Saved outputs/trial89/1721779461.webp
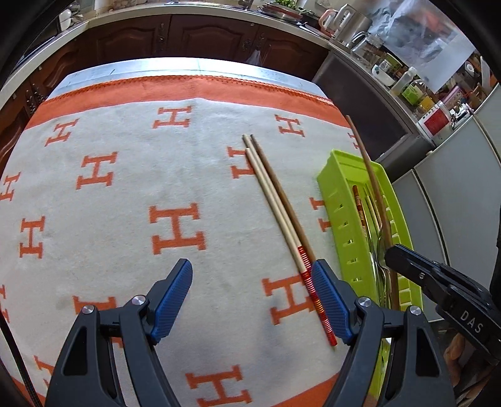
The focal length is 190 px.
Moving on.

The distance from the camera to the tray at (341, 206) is 19.4 centimeters.
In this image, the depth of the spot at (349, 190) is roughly 18.1 centimeters.
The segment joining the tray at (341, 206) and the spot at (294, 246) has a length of 7.1 centimeters.
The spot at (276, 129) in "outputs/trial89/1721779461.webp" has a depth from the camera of 25.8 centimeters.
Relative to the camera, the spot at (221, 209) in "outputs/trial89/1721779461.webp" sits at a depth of 18.0 centimeters.
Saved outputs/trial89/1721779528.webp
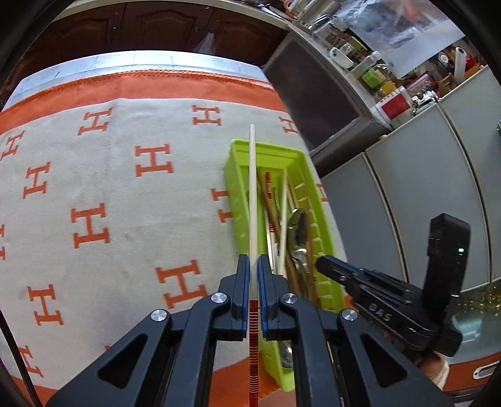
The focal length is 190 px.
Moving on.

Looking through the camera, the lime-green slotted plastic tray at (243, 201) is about 19.5 centimeters away.
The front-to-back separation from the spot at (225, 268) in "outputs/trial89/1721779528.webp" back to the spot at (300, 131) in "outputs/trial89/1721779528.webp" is 51.8 centimeters.
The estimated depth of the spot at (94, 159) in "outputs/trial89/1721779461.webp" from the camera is 15.5 centimeters.
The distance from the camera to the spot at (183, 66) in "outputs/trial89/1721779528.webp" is 28.9 centimeters.
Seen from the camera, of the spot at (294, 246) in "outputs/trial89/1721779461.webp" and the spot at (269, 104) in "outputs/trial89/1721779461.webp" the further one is the spot at (269, 104) in "outputs/trial89/1721779461.webp".
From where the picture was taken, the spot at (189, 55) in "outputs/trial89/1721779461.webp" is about 57.1 centimeters away.
